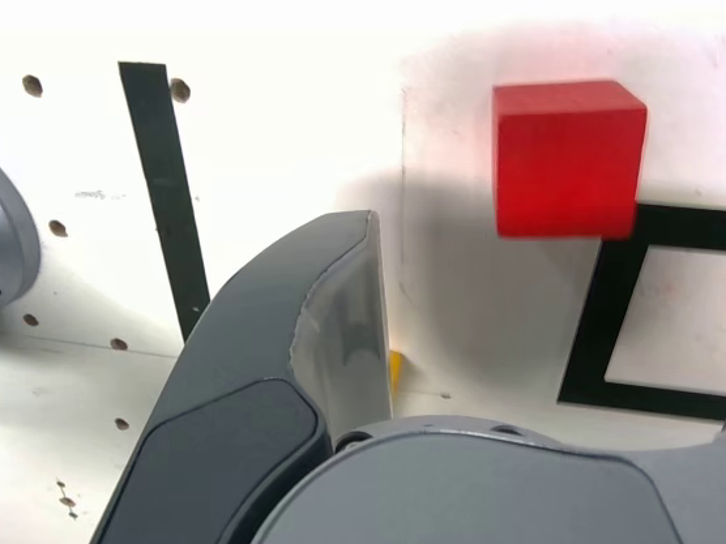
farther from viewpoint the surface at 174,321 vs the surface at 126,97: the surface at 174,321
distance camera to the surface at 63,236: 9.6 inches
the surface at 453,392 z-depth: 9.9 inches
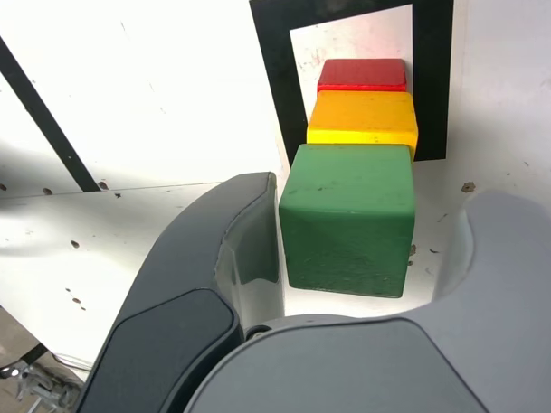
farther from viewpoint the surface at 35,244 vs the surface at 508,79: the surface at 35,244
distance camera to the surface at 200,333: 2.6 inches
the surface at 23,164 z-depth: 11.8 inches
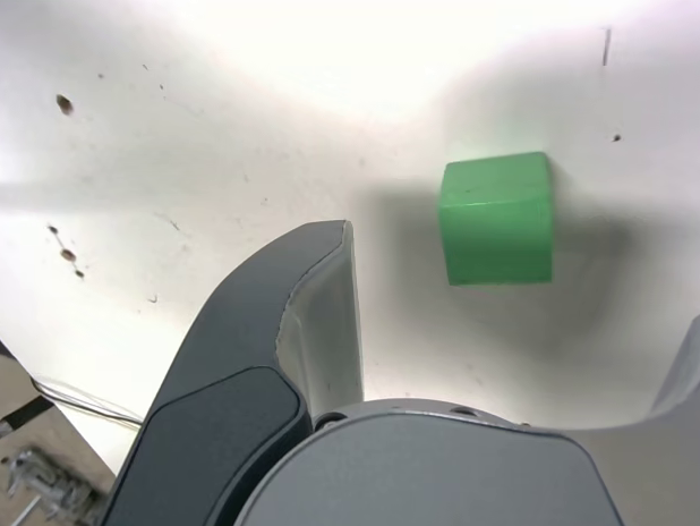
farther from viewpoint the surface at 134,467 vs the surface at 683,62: the surface at 683,62
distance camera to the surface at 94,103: 8.9 inches
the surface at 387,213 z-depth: 8.6 inches
